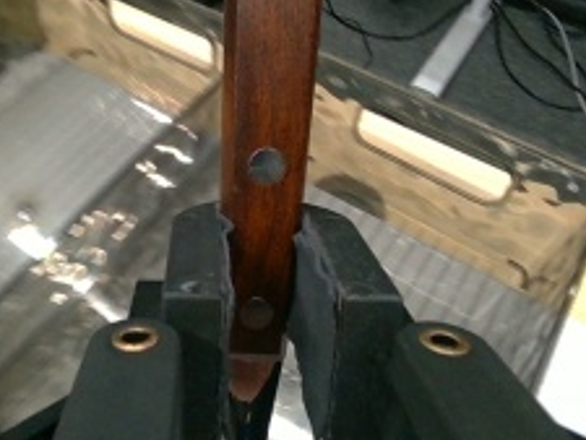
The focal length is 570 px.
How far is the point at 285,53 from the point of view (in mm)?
80

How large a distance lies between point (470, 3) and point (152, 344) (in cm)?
169.8

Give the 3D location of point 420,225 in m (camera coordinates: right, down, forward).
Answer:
(0.069, 0.003, 0.330)

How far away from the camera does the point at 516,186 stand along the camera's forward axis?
0.29 metres

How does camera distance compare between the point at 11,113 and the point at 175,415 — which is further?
the point at 11,113

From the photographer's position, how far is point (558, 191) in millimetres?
281

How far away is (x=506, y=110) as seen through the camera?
4.603 ft

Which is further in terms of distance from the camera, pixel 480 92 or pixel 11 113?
pixel 480 92

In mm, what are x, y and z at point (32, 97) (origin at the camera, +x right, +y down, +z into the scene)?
(-174, -82, 356)

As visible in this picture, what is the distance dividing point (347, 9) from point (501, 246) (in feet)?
4.45

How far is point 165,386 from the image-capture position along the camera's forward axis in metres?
0.06

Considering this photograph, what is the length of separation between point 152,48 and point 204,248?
0.30 metres

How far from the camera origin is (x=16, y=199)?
30.9 centimetres

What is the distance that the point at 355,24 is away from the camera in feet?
4.96

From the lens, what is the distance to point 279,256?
9.2 cm

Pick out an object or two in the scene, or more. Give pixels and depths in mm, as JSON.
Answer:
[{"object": "reddish-brown riveted wooden handle", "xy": [274, 92], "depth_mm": 82}]

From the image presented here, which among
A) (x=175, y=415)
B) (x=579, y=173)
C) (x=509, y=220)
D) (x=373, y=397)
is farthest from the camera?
(x=509, y=220)

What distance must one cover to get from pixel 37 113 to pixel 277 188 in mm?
315
